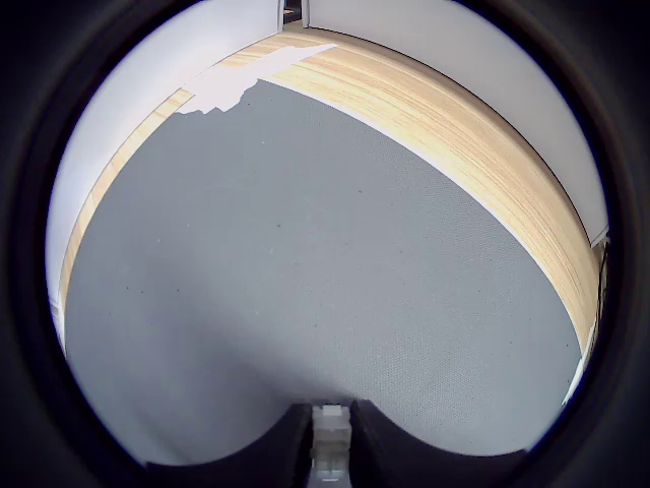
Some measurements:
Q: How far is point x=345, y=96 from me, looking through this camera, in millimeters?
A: Approx. 128 mm
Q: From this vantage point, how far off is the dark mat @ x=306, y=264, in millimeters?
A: Approx. 98 mm
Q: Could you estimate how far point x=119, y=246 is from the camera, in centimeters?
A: Approx. 10.0 cm
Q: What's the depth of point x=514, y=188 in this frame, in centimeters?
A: Approx. 11.3 cm
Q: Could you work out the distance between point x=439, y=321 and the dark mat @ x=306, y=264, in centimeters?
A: Approx. 5.1 cm
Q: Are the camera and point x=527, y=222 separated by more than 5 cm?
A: Yes
